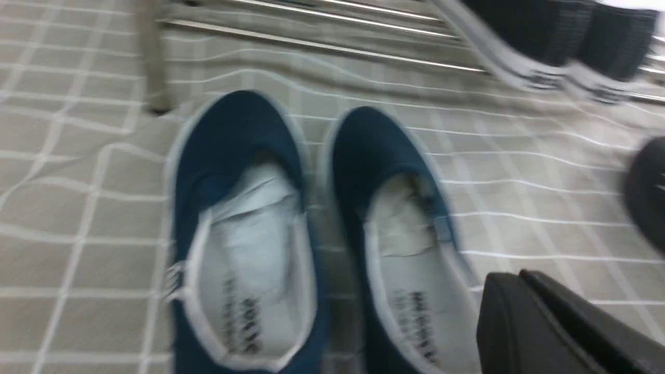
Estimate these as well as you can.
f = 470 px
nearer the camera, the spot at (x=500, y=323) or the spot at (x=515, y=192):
spot at (x=500, y=323)
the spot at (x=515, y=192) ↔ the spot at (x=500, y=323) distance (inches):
13.7
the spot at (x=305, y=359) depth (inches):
7.7
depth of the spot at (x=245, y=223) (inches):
11.0
